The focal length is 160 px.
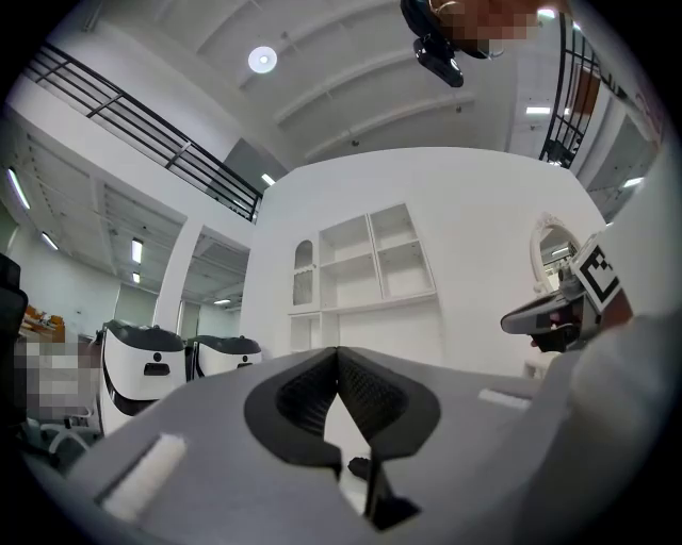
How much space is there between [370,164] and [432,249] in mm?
1303

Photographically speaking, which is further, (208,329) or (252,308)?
(208,329)

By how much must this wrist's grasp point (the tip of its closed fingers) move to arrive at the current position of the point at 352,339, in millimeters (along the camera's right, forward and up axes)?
(94, 1000, -445)

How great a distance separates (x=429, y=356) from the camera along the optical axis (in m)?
0.833

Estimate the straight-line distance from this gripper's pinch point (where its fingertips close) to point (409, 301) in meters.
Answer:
0.897

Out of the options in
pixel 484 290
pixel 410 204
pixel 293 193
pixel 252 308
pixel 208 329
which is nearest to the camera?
pixel 484 290

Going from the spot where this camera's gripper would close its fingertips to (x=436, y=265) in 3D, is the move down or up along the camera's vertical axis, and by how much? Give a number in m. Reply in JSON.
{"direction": "up", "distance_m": 0.087}

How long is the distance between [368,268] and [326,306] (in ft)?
1.377

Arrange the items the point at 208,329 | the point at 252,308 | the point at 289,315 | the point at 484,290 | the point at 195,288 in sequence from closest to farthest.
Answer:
1. the point at 484,290
2. the point at 289,315
3. the point at 252,308
4. the point at 195,288
5. the point at 208,329

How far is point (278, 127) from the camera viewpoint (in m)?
3.772

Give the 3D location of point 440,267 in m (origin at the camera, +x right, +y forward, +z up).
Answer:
(0.695, 0.985, 0.018)

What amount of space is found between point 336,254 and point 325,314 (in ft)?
1.893

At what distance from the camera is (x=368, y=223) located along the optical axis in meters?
1.084

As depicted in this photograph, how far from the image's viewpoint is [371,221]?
1.082 m

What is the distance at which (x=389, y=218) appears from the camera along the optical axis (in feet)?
3.782

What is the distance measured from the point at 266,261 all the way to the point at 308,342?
1195mm

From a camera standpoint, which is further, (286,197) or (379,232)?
(286,197)

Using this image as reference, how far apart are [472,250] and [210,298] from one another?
6.942 meters

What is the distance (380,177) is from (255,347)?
6.709 ft

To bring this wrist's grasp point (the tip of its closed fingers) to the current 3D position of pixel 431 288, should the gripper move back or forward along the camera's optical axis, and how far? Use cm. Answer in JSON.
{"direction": "forward", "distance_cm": 64.9}

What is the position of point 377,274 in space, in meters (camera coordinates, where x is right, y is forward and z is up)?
(0.233, 0.928, -0.022)

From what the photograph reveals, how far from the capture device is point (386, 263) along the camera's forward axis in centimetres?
113.7

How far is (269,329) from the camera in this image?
151.6 cm

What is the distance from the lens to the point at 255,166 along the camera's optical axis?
3560mm

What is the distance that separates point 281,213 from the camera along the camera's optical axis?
218.5 cm

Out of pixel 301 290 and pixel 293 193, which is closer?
pixel 301 290

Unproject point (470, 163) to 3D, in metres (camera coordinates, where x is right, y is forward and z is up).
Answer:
(1.235, 1.083, 1.003)
